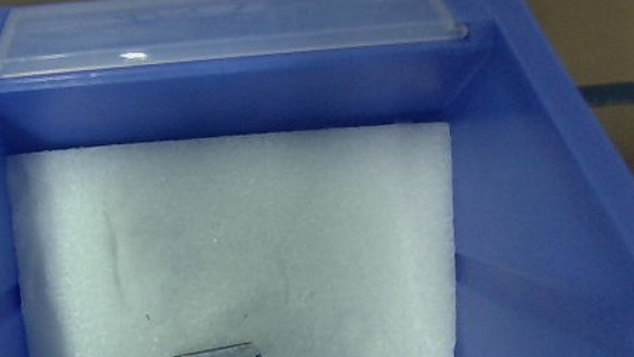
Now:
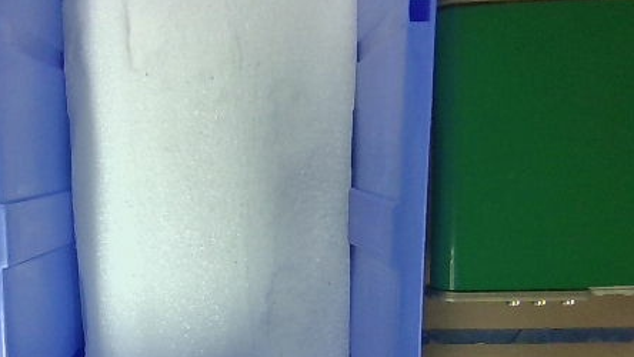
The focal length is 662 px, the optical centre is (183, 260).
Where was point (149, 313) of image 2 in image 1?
out of view
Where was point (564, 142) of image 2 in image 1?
out of view
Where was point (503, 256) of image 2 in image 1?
out of view
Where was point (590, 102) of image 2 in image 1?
out of view
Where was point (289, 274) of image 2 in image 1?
out of view
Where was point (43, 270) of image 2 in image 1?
out of view
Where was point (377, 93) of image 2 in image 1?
out of view
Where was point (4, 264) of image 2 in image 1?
out of view
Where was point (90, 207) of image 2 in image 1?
out of view
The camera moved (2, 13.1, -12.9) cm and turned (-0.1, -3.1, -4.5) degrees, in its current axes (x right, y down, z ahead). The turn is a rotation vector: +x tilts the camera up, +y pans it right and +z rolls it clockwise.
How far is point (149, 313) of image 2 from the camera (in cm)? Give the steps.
Match in image 1: out of view, so can't triangulate
Depth by eye ≈ 41.1 cm
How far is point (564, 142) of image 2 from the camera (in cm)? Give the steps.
Match in image 1: out of view, so can't triangulate
Depth by eye ≈ 34.0 cm
